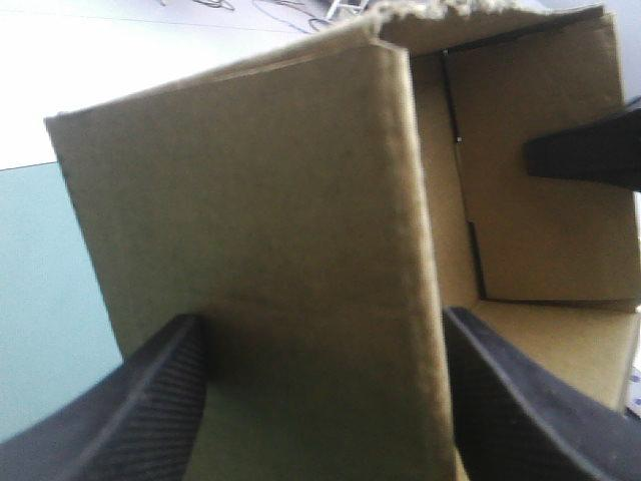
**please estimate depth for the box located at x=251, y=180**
About 9.6 cm.

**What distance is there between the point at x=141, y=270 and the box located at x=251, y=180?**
About 4.7 cm.

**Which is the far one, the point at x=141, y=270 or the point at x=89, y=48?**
The point at x=89, y=48.

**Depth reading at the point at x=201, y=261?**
About 11.1 cm.

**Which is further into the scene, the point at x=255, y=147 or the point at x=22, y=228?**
The point at x=22, y=228.

